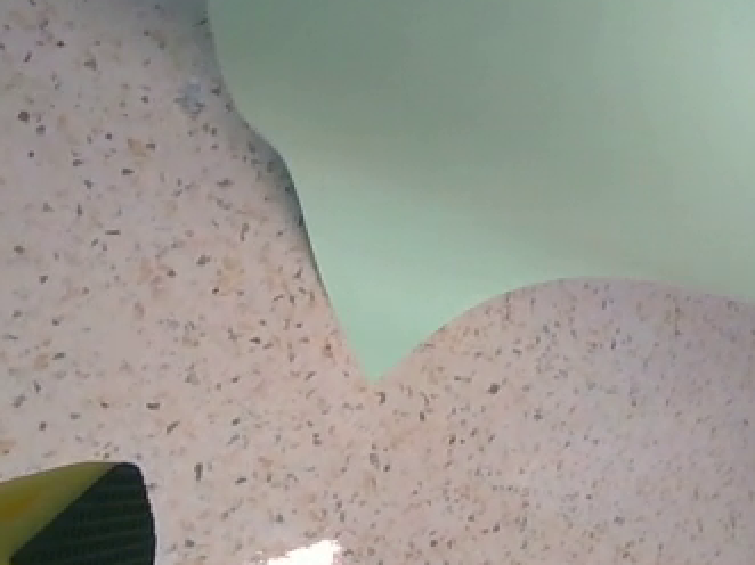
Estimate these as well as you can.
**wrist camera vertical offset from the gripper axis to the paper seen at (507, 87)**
Up 0.7 inches.

